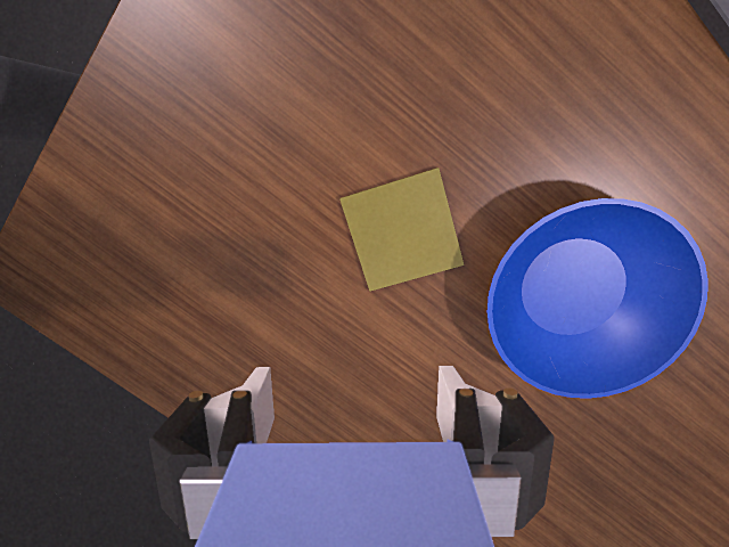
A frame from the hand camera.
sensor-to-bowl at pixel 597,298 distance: 11.1 inches
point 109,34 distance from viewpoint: 10.2 inches
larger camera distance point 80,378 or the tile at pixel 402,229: point 80,378
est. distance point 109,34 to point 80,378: 51.6 inches
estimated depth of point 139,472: 53.5 inches
